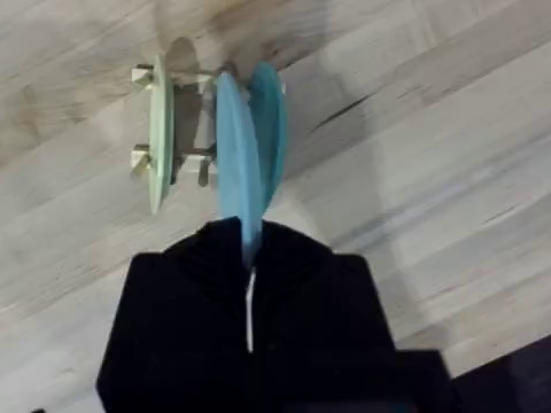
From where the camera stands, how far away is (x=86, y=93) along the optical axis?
0.344 meters

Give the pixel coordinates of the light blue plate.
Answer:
(237,150)

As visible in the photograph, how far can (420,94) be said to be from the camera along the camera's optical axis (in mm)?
384

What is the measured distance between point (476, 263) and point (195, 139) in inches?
12.49

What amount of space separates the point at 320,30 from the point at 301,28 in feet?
0.055

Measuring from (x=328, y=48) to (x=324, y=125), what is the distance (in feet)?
0.214

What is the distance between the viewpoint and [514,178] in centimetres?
42.7

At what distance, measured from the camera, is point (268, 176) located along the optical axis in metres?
0.265

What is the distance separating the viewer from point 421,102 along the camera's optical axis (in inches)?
15.23

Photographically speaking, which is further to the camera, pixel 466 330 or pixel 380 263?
pixel 466 330

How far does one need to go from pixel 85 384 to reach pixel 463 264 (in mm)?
425

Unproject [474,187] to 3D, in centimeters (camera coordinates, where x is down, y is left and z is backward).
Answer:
(-1.9, -19.3, -42.4)

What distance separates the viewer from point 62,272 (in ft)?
1.306

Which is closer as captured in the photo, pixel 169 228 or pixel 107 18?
pixel 107 18

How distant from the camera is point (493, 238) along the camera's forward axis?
44.8 centimetres

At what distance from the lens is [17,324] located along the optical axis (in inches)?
16.20

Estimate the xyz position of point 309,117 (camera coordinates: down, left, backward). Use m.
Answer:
(-0.080, -0.030, -0.377)

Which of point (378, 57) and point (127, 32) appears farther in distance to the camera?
point (378, 57)

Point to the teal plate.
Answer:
[269, 115]
